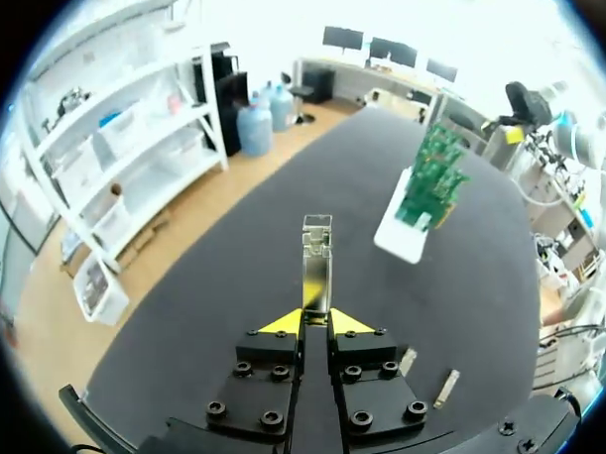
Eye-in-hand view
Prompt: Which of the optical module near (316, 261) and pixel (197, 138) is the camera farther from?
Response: pixel (197, 138)

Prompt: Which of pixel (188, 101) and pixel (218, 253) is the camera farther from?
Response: pixel (188, 101)

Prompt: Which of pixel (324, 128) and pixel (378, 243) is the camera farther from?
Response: pixel (324, 128)

